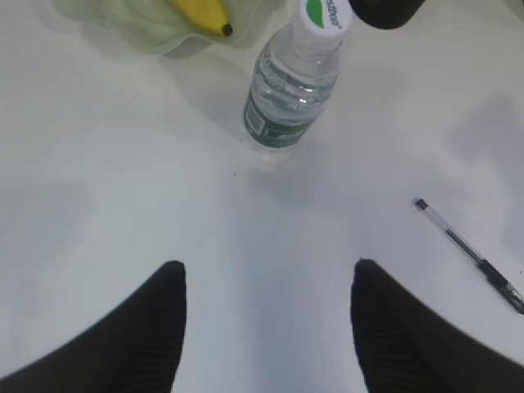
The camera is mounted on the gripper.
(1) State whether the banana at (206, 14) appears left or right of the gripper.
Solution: left
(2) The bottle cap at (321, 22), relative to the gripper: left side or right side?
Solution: right
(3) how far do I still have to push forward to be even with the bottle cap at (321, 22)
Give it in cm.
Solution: 14cm
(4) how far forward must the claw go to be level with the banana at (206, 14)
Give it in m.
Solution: 0.28m
